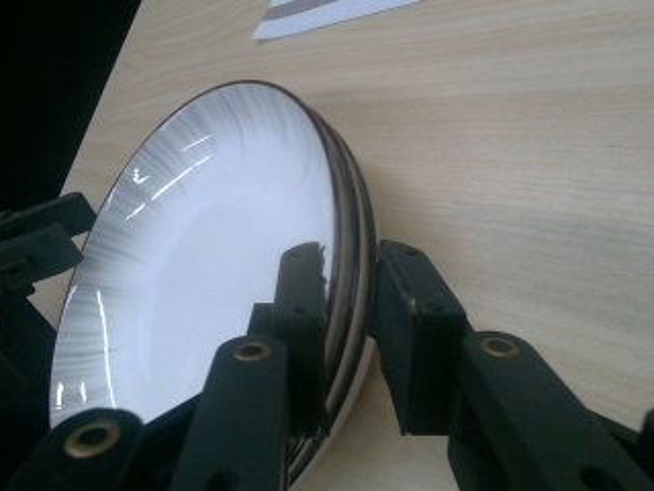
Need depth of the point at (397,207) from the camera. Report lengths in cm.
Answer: 17.6
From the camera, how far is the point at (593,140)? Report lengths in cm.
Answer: 13.7
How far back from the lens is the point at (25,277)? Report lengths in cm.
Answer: 21.8
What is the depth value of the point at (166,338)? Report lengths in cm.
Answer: 22.1
